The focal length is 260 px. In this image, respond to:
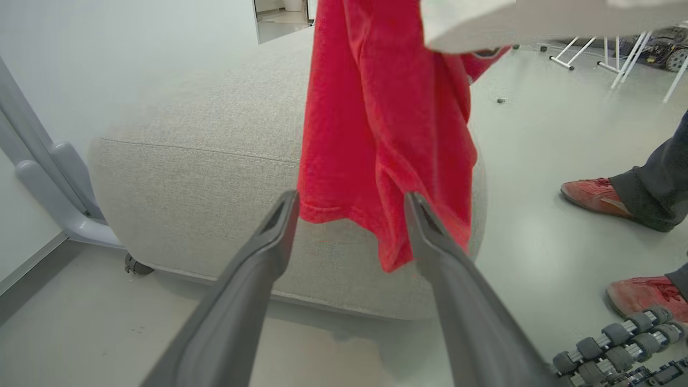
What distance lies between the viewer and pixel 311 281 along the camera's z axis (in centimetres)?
34.5

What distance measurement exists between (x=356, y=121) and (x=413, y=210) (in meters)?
0.101

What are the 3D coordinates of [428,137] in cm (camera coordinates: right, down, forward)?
(4.9, -2.8, 15.4)

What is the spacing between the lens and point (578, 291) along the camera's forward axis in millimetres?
525

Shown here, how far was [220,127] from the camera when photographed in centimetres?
31.4

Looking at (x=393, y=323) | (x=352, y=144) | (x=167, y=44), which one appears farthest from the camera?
(x=167, y=44)

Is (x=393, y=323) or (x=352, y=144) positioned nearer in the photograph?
(x=352, y=144)

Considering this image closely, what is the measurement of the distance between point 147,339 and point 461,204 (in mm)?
546

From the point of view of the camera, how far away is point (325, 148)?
0.189 m

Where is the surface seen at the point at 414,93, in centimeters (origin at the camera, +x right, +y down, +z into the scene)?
(3.9, -5.1, 14.5)

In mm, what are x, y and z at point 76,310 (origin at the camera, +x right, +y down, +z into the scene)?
(-501, 234, 461)

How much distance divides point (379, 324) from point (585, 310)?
40.7 cm

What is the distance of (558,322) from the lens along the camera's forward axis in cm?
47.1

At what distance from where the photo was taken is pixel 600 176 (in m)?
0.890

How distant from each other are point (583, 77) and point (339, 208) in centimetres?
265.5

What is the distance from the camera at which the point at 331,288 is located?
345 mm

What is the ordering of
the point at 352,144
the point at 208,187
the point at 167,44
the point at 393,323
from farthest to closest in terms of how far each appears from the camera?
the point at 167,44 → the point at 393,323 → the point at 208,187 → the point at 352,144

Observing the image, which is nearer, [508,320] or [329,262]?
[508,320]

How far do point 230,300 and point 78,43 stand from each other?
0.748 m

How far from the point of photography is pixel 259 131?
1.007 ft

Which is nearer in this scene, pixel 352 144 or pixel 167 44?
pixel 352 144

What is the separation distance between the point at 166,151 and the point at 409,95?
0.970ft

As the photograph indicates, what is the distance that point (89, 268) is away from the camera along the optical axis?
53.3 cm
